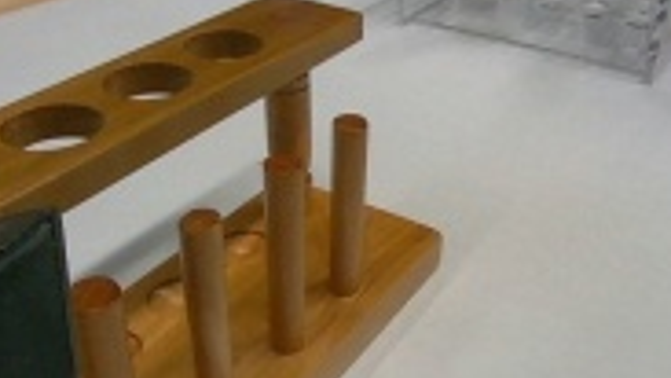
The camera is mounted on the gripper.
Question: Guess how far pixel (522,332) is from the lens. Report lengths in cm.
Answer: 25 cm

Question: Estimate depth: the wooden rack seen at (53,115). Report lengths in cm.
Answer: 19 cm

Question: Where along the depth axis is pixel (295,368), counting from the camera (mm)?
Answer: 215 mm

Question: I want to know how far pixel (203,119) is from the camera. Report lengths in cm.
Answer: 20 cm

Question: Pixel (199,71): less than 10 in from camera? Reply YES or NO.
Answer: YES

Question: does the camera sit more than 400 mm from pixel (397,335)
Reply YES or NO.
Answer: NO

